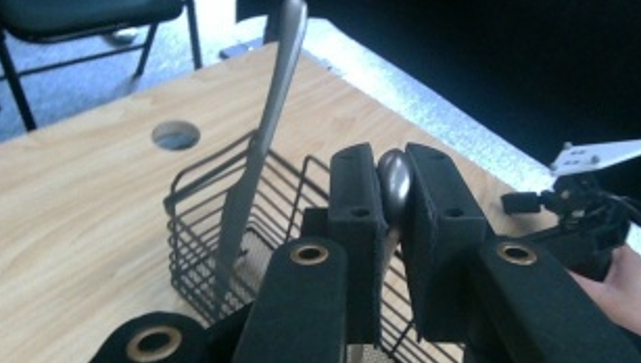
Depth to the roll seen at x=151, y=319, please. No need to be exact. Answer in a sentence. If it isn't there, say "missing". missing
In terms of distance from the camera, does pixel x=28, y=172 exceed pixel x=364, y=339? Yes.
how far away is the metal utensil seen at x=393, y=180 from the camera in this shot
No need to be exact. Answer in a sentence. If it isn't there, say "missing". The depth at the metal utensil seen at x=393, y=180 is 4 inches.
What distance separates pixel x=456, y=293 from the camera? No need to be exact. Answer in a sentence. The depth at pixel x=456, y=293 is 3 inches.
